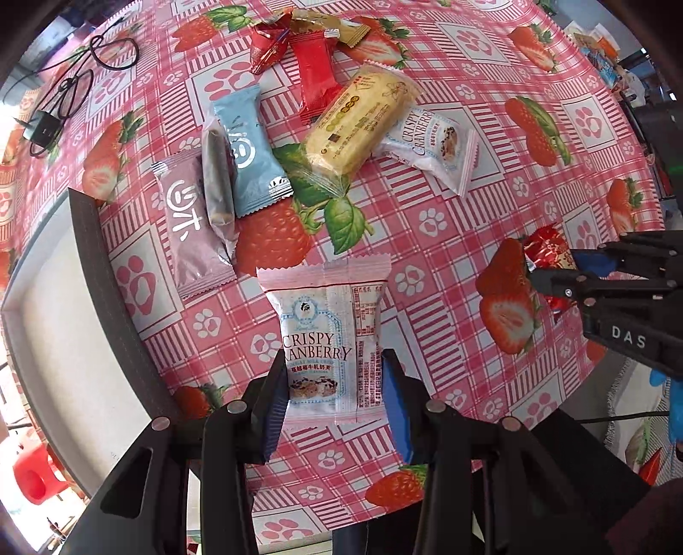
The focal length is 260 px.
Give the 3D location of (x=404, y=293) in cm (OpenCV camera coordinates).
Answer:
(4.3, 0.1, 16.2)

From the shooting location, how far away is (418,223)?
0.160 m

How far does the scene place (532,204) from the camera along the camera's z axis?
163mm

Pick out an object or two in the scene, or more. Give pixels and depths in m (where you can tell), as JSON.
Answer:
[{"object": "white Crispy Cranberry packet", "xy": [328, 341], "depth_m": 0.109}, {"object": "yellow biscuit pack", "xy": [358, 119], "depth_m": 0.144}, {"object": "purple packet", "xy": [187, 222], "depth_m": 0.146}, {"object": "blue packet", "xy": [247, 149], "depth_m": 0.150}, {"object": "red stool", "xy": [33, 474]}, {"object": "adapter", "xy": [43, 127]}]

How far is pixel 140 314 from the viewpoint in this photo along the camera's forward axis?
154mm

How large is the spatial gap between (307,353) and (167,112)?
0.714 feet

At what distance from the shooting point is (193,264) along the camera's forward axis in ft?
0.485

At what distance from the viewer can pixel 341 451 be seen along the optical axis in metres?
0.166

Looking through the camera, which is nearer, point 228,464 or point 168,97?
point 228,464

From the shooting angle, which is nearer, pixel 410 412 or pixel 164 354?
pixel 410 412

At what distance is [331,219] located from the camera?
159 mm

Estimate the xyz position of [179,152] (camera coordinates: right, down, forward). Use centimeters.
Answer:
(-11.4, -10.1, 14.7)

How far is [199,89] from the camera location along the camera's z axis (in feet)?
0.472

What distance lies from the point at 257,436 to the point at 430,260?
142mm

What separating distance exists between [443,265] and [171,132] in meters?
0.226

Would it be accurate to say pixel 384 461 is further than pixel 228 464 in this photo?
Yes

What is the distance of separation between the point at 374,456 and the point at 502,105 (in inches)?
12.55

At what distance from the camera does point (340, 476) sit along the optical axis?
0.168 m
